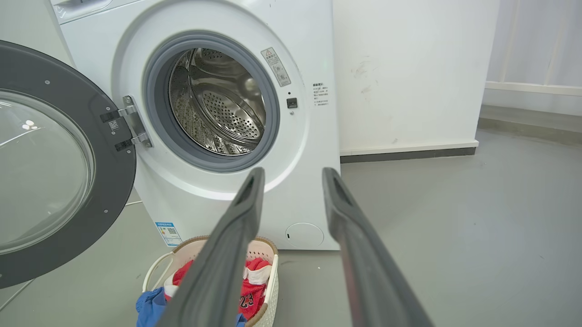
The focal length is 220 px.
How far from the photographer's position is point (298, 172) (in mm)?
563

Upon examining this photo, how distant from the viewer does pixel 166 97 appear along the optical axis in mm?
600

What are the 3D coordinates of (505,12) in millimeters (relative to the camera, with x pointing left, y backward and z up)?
(-1111, -1084, 752)

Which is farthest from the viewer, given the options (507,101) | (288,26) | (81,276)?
(507,101)

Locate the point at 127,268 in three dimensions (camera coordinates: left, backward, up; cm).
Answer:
(57.1, -77.6, -38.8)

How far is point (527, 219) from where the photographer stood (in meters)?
0.69

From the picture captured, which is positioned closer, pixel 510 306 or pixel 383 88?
pixel 510 306

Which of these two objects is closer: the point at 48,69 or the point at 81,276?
the point at 48,69

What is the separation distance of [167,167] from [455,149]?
4.058 feet

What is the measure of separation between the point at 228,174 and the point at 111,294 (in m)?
0.56

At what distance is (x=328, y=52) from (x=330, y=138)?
179mm

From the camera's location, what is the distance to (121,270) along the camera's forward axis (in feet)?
2.52

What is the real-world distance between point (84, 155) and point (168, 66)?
27.4 centimetres

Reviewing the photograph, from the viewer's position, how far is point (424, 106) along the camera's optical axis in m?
1.00

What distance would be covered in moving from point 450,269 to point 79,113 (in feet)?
3.24

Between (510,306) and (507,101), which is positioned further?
(507,101)

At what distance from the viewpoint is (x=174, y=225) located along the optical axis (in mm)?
728

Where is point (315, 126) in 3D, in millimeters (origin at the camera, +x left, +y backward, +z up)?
(-59, -500, 73)

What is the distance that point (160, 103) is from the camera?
580 mm

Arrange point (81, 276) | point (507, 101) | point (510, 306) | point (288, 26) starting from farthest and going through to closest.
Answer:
point (507, 101) > point (81, 276) > point (510, 306) > point (288, 26)

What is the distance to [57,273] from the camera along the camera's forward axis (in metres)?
0.80

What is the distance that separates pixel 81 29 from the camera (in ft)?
1.55

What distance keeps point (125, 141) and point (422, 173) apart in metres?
1.11
